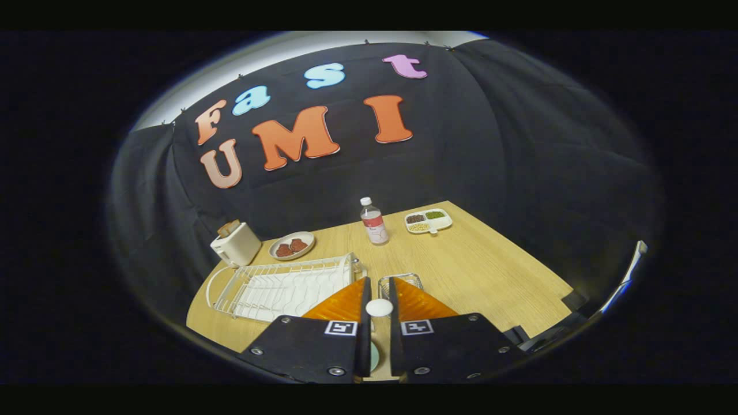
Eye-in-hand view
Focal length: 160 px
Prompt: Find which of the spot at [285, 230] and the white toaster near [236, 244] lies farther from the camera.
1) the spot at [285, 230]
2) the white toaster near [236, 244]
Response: 1)

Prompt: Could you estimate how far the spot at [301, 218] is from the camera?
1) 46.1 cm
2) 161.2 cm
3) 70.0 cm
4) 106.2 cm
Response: 3)

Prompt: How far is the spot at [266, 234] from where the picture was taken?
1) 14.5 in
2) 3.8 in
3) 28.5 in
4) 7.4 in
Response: 3)

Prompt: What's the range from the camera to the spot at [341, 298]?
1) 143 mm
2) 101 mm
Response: 2)

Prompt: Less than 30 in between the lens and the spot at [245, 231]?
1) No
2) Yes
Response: 2)

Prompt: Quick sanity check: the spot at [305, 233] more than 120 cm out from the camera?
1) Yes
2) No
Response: 2)

